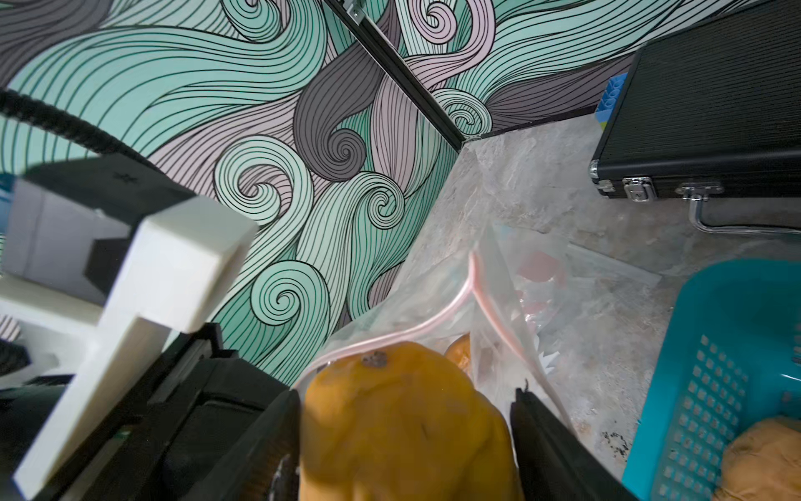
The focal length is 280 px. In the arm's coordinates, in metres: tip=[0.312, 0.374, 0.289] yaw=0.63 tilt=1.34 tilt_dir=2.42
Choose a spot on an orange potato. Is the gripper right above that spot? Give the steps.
Orange potato: at (402, 425)
Going straight down, the gripper lands at: (409, 408)
Error right in the image ≈ 0.012 m, after correcting for the viewing angle (in raw pixels, the point is left of the landing spot)
Error up in the image ≈ -0.010 m
Image right, in the arm's axes = (cos(yaw), sin(yaw)) = (cos(0.63), sin(0.63)) = (0.808, 0.589)
Image up, in the arm's axes = (-sin(yaw), cos(yaw)) = (-0.589, 0.808)
Move = error right × image right + error up × image up = 0.012 × (0.808, 0.589) + (-0.010) × (-0.589, 0.808) = (0.016, -0.001) m
New position = tip + move = (0.312, 0.374) + (0.016, -0.001) = (0.328, 0.373) m
Length of the move = √(0.016² + (-0.001)²) = 0.016 m
Lined up (within 0.02 m)? 0.016 < 0.02, so yes
